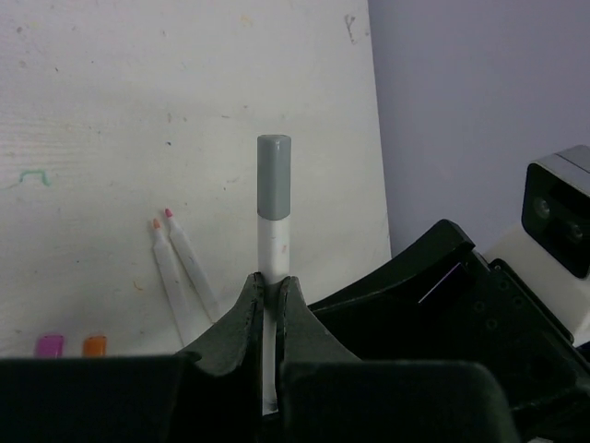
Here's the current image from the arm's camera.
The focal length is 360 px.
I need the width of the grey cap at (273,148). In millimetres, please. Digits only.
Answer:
12
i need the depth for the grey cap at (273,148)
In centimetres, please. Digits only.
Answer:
12.5
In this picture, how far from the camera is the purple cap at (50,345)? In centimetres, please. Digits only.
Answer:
20.1
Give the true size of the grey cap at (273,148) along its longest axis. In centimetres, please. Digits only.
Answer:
3.1
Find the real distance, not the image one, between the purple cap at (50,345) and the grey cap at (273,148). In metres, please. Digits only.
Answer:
0.180
